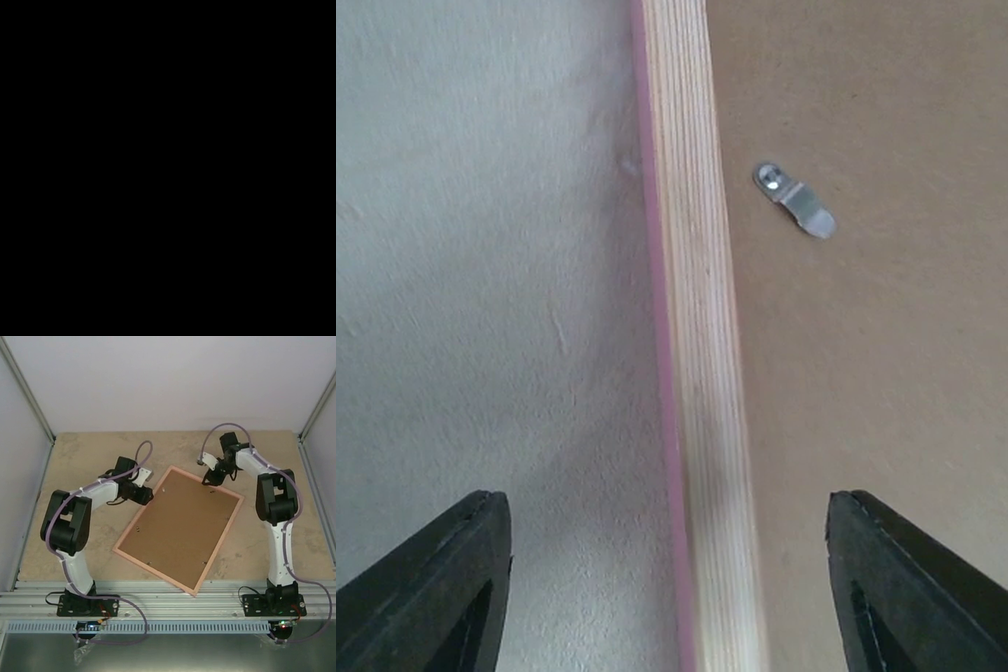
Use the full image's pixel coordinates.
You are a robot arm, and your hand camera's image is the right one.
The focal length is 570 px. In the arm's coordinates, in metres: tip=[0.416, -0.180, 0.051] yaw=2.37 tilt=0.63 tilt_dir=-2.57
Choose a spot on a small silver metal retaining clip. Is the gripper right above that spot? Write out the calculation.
Small silver metal retaining clip: pixel (795, 201)
Where the gripper would land: (646, 498)
Offset right in the image: about 0.038 m
Offset up in the image: about 0.070 m
Image right, in the arm's axes = (cos(yaw), sin(yaw)) = (cos(2.37), sin(2.37)) = (-0.717, 0.697)
Image up, in the arm's axes = (-sin(yaw), cos(yaw)) = (-0.697, -0.717)
Move = offset right * image right + offset up * image up = 0.038 * (-0.717, 0.697) + 0.070 * (-0.697, -0.717) = (-0.076, -0.024) m
Target = tip + move = (0.416, -0.180) + (-0.076, -0.024) = (0.340, -0.204) m
Length of the move = sqrt((-0.076)^2 + (-0.024)^2) = 0.080 m
Lined up (within 0.02 m)? 0.080 >= 0.02, so no
